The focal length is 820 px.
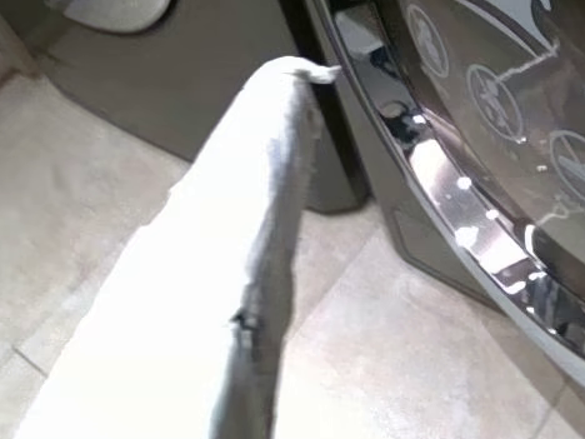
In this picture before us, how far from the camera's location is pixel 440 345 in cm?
101.7

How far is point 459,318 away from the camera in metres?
1.03

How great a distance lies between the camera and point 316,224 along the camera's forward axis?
1.19 meters

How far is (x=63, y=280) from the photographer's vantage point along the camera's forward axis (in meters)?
1.29

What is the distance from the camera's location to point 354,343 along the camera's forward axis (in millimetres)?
1061

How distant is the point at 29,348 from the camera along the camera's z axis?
123.1cm

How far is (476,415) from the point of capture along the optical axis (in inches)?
37.58

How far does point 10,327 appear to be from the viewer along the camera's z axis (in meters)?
1.26

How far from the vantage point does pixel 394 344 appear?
40.99 inches
